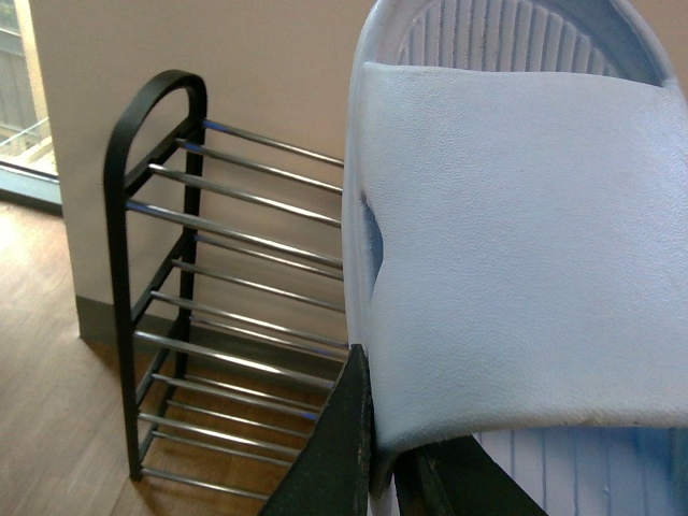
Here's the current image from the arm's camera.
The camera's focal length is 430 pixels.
How far off is the surface at (134, 405) from the pale blue slide at (517, 246) in mm?
around 550mm
How far is the surface at (509, 347) located from the surface at (627, 157) in mm?
around 51mm
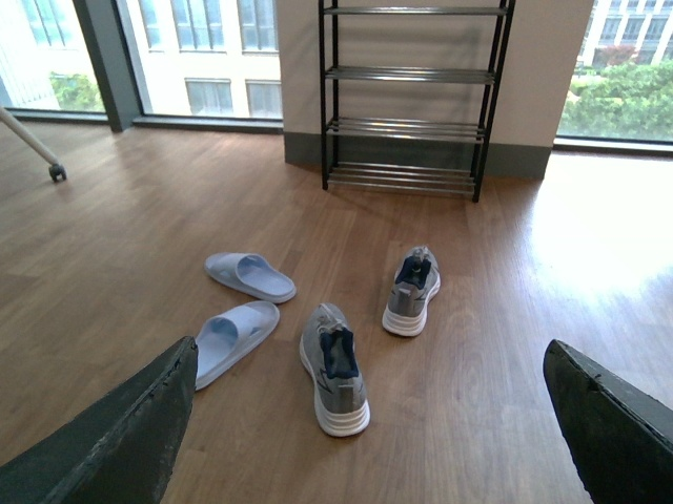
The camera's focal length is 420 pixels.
How far off is the surface at (367, 275) from the surface at (291, 196) in mm?
around 482mm
How far is the surface at (619, 353) located from the surface at (97, 316) in mm?
around 1029mm
